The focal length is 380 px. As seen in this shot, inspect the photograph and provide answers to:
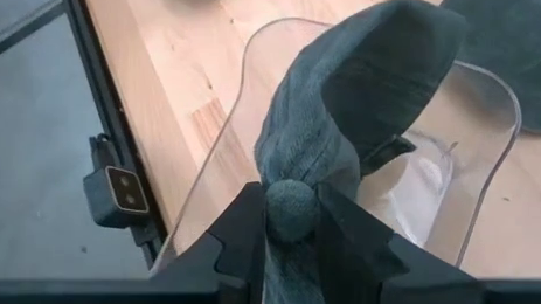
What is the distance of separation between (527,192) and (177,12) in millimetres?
378

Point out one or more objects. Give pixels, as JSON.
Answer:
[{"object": "grey-green hat", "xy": [355, 90]}]

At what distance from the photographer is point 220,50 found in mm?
393

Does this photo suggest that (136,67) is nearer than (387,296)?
No

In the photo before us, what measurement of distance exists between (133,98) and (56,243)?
1.307 meters

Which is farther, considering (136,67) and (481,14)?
(136,67)

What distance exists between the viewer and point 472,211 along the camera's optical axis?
0.298m

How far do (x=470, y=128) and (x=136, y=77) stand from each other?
33.5cm

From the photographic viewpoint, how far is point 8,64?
1.765 meters

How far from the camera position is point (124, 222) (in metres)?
0.327

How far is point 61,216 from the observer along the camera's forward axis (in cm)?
147.0

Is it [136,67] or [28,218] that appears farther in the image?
[28,218]

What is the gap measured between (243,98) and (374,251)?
31.3 cm

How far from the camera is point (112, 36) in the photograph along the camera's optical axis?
44.0 centimetres

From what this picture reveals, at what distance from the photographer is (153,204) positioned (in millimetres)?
370

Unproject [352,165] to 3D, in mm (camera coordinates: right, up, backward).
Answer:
(25, -4, -116)

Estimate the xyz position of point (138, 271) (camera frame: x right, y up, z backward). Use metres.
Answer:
(-0.122, -0.110, -0.351)

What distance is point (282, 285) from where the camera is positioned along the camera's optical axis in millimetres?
111
